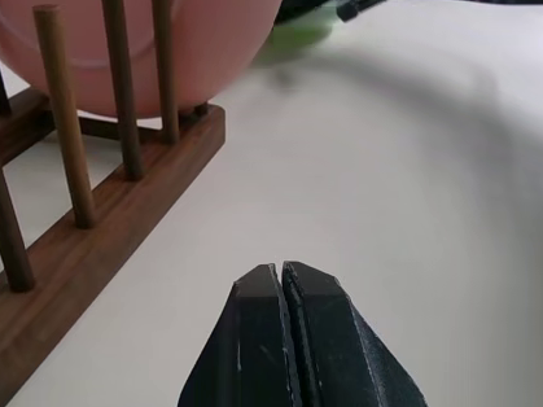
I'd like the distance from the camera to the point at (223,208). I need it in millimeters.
244
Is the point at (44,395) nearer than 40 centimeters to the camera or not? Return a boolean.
true
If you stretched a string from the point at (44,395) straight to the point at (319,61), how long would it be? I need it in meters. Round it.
0.33
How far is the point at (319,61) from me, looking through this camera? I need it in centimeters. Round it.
42
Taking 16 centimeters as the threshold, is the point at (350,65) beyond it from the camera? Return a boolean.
true
